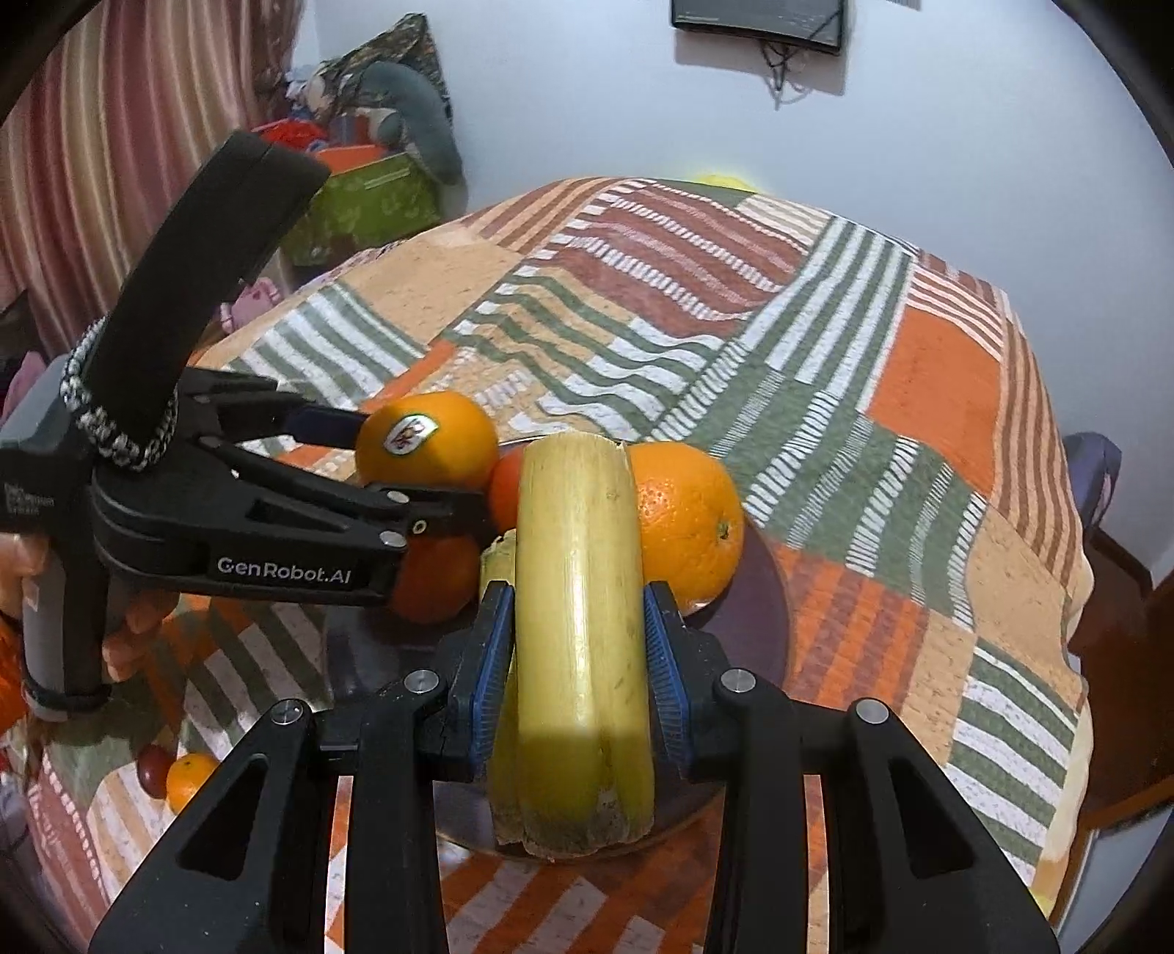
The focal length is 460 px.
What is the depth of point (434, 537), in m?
0.166
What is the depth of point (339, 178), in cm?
98.1
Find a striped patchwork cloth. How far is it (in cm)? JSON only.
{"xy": [866, 389], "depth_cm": 26.5}
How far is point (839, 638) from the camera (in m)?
0.168
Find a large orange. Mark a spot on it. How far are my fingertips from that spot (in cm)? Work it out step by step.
Where the fingertips would meet: at (577, 612), depth ≈ 12.9 cm
Large orange: at (687, 498), depth ≈ 14.8 cm
Ahead = object depth - fingertip depth = 14.8 - 12.9 = 1.9 cm
Right of the fingertips ≈ 3.7 cm
Down from the fingertips ≈ -3.3 cm
Straight-line distance = √(ahead² + right² + down²) = √(1.9² + 3.7² + (-3.3)²) = 5.3 cm
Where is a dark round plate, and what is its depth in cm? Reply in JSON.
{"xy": [373, 647], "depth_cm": 17.1}
